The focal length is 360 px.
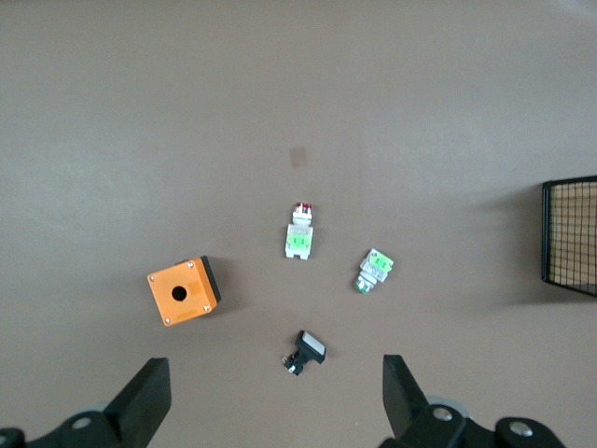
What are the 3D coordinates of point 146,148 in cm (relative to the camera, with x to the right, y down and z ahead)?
(-24.0, -12.3, 55.9)

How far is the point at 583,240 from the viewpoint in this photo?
52.3 cm

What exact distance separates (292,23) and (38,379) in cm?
69.2

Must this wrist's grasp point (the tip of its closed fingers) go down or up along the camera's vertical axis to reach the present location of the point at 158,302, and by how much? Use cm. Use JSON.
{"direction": "down", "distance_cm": 4.3}

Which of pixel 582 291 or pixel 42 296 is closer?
pixel 582 291

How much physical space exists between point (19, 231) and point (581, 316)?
899mm

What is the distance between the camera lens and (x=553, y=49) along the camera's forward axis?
0.54m

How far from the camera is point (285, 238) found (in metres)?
0.56

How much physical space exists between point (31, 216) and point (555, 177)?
0.82m

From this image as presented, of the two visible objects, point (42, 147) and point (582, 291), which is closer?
point (582, 291)

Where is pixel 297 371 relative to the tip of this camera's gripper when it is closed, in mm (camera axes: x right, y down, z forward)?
(4, 161, 395)

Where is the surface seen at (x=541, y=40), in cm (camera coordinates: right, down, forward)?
(36.4, -28.4, 54.4)

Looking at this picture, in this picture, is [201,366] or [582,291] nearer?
[582,291]

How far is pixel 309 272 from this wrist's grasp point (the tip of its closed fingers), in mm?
403

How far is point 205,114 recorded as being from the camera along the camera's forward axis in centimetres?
55.5

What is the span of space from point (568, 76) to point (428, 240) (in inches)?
12.86

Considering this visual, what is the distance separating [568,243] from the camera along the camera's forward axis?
0.54m

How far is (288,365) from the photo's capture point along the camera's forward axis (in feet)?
1.84

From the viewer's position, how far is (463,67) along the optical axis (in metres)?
0.55

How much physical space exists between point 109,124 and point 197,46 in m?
0.18

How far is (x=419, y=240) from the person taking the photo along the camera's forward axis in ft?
1.84

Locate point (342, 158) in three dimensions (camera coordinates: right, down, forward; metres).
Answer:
(0.064, -0.107, 0.556)

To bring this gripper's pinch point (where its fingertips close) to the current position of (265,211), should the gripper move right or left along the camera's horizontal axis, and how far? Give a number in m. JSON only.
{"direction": "left", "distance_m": 0.046}

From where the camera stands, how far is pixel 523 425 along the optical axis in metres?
0.10

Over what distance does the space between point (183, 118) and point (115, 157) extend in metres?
0.12
